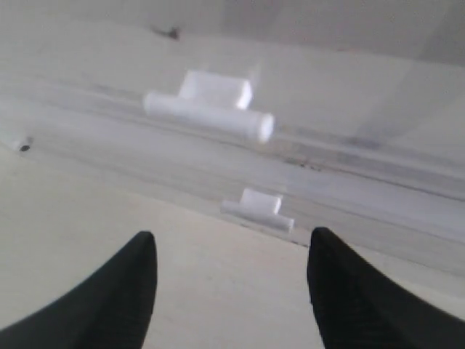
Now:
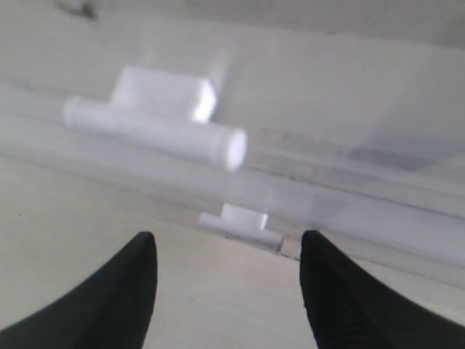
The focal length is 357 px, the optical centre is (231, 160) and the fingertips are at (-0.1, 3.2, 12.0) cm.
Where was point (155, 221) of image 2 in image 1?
[182, 209]
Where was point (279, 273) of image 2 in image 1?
[288, 257]
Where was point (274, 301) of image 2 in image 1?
[283, 281]
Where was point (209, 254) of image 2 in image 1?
[226, 239]
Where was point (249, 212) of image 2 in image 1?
[266, 197]
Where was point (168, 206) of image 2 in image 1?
[193, 197]
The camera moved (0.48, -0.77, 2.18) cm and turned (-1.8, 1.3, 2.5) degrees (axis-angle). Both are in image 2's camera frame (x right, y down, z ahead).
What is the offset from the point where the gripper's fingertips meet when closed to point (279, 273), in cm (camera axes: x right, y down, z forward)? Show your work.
In image 1: (288, 257)
Lens distortion: small
With the camera's turn undone = (288, 257) rotated by (1.8, -1.3, -2.5) degrees = (283, 242)
Parallax in y = 242 - 273 = -31 px
Pixels from centre = 242 - 160 = 82 px
Depth = (focal length × move down - pixels from centre × move ahead) / parallax = (357 × (-0.77) - 82 × 2.18) / (-31) = (-274.89 - 178.76) / (-31) = -453.65 / (-31) = 14.6 cm
Right of the camera = (x - centre x) × depth / focal length = (279 - 231) × 14.6 / 357 = 2.0 cm
Down from the camera = (y - centre y) × depth / focal length = (273 - 160) × 14.6 / 357 = 4.6 cm
From the fingertips = (right, down, depth) - fingertips = (2.0, 4.6, 14.6) - (-0.1, 3.2, 12.0) = (2.1, 1.4, 2.6) cm
If I closed now, would that point be between the fingertips? no
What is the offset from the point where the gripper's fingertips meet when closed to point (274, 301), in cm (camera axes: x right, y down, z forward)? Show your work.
In image 1: (283, 281)
Lens distortion: small
With the camera's turn undone = (283, 281) rotated by (1.8, -1.3, -2.5) degrees = (279, 266)
Parallax in y = 266 - 301 = -35 px
Pixels from centre = 266 - 160 = 106 px
Depth = (focal length × move down - pixels from centre × move ahead) / parallax = (357 × (-0.77) - 106 × 2.18) / (-35) = (-274.89 - 231.08) / (-35) = -505.97 / (-35) = 14.5 cm
Right of the camera = (x - centre x) × depth / focal length = (274 - 231) × 14.5 / 357 = 1.7 cm
Down from the camera = (y - centre y) × depth / focal length = (301 - 160) × 14.5 / 357 = 5.7 cm
From the fingertips = (right, down, depth) - fingertips = (1.7, 5.7, 14.5) - (-0.1, 3.2, 12.0) = (1.8, 2.5, 2.5) cm
If I closed now, would that point be between the fingertips? no
